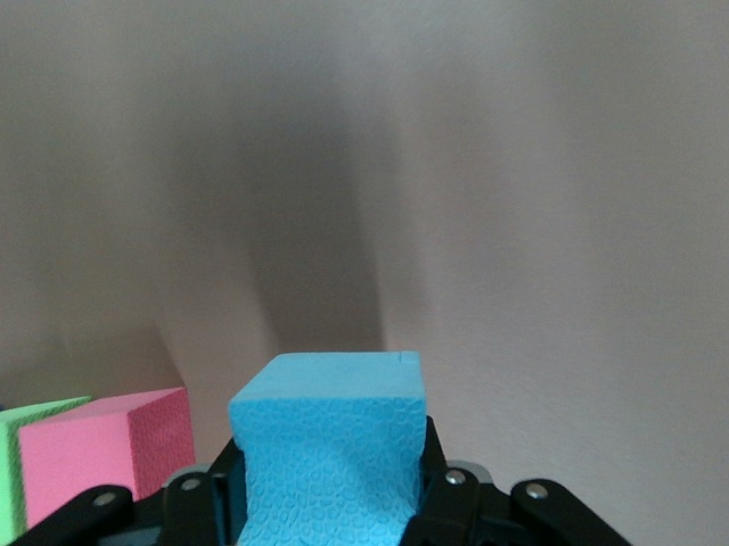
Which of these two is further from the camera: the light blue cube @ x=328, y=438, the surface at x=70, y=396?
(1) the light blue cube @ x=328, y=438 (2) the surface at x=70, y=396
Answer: 2
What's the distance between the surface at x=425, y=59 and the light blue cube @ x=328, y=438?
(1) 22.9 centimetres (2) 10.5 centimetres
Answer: 1
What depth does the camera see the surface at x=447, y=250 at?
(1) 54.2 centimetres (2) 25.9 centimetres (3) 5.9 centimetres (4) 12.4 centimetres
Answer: 2
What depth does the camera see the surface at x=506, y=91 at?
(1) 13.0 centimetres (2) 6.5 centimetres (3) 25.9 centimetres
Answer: 3
